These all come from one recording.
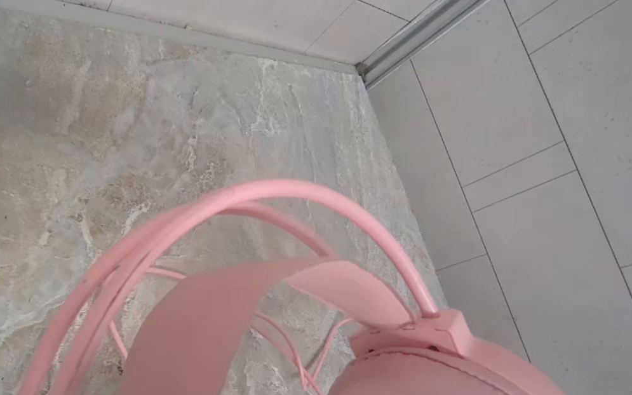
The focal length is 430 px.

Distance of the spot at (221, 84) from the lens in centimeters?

47 centimeters

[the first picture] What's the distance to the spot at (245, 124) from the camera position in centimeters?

48 centimeters

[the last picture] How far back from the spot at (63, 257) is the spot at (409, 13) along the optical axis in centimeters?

46 centimeters

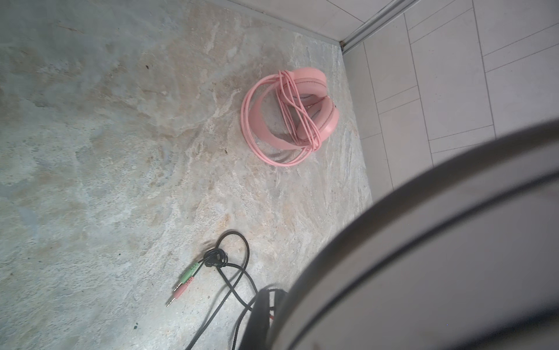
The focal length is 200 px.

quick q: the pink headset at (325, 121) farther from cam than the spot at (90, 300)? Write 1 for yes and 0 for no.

1

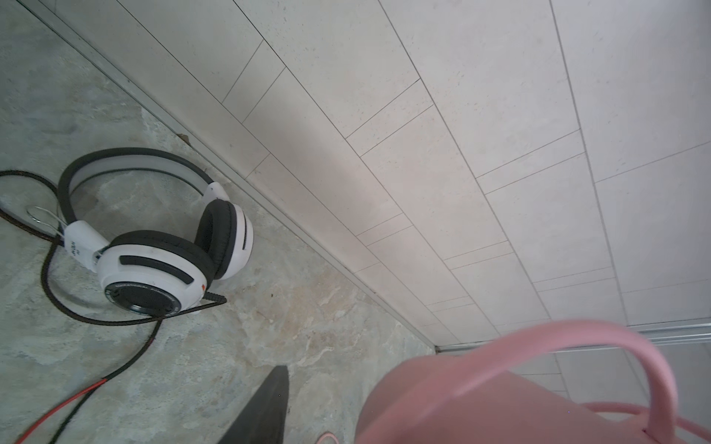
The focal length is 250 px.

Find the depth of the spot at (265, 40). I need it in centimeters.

32 centimeters

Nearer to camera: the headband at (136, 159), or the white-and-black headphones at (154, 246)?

the white-and-black headphones

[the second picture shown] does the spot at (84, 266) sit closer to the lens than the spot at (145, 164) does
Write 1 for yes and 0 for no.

1

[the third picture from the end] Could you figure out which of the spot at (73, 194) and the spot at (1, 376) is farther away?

the spot at (73, 194)

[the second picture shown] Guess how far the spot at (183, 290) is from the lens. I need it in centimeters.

30 centimeters

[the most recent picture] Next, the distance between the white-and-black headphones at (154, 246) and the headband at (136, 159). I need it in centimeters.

15 centimeters

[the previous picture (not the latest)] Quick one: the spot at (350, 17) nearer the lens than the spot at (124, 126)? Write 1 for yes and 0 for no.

0

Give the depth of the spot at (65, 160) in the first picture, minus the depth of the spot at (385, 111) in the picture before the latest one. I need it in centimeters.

-38 centimeters

